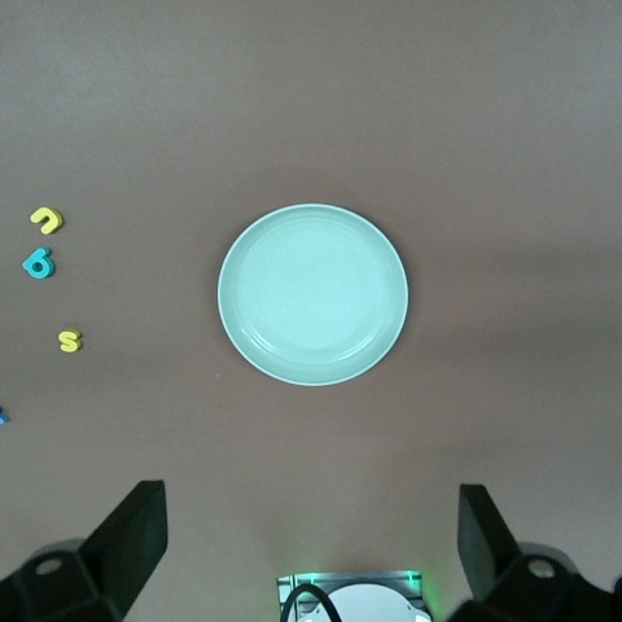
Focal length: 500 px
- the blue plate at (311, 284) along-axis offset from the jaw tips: 0.39 m
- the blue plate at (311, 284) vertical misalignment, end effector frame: up: 0.05 m
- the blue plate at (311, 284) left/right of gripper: left
